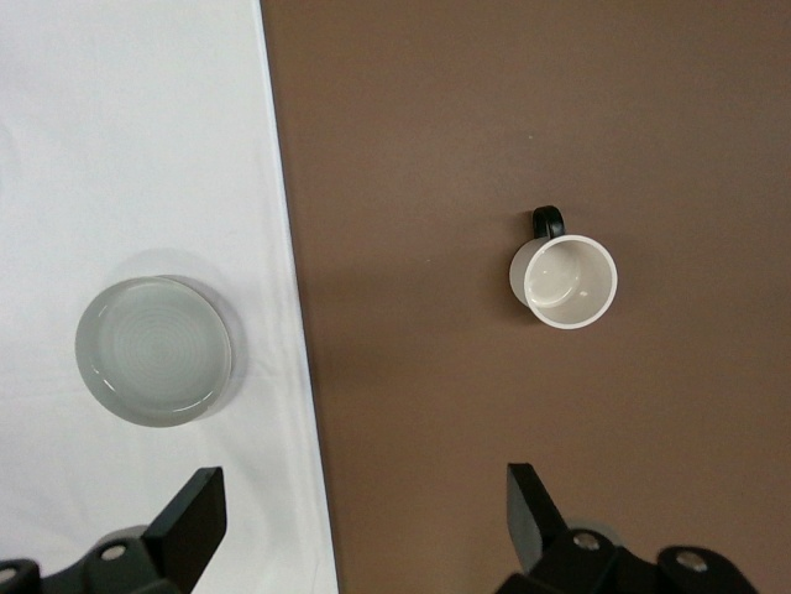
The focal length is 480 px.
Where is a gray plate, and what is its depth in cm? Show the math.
Location: (155, 350)
Endpoints: (109, 288), (199, 415)
Size in pixels = √((199 - 109)² + (415 - 288)²) = 156 px
Physical size ≈ 18.6 cm
Depth = focal length × physical size / size in pixels = 480 × 18.6 / 156 = 57.2 cm
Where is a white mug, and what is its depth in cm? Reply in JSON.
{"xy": [567, 282], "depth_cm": 55.8}
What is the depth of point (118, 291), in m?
0.563
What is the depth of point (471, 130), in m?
0.533
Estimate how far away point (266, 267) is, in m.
0.560
